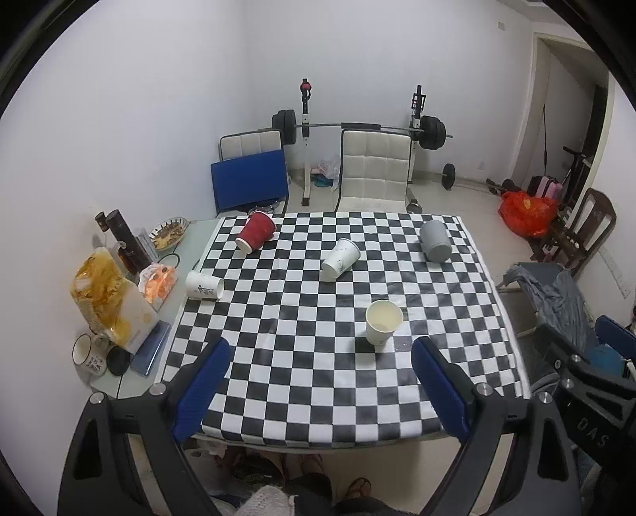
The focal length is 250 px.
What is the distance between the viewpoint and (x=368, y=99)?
1.883m

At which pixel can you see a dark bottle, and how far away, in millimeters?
(127, 242), 533 millimeters

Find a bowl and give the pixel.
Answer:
(169, 232)

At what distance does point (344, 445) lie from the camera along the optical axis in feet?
1.260

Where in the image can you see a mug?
(87,354)

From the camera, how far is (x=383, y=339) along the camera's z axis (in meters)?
0.476

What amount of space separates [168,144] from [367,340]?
107.6 cm

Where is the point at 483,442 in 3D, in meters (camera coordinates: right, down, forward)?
(0.050, 0.053, 0.048)

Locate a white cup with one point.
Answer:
(340,259)

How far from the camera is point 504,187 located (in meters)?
2.222

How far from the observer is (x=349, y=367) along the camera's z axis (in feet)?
1.569

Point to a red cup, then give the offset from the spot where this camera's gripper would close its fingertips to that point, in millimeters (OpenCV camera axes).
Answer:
(255, 231), offset (-185, -145, 557)

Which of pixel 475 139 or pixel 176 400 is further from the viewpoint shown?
pixel 475 139

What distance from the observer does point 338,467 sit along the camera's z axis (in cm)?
83.8

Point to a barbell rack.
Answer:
[357, 127]

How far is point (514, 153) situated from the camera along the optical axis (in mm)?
2048

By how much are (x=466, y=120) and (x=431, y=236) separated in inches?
92.69

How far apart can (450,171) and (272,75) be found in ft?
6.811

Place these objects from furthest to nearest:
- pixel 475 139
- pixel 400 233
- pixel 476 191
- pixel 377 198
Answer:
pixel 476 191 > pixel 475 139 > pixel 377 198 > pixel 400 233

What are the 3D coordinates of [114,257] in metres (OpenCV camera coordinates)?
(-0.612, -0.036, 0.538)

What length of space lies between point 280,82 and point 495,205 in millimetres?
2644

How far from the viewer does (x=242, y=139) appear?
129.9 centimetres

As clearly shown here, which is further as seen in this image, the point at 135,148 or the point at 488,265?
the point at 488,265
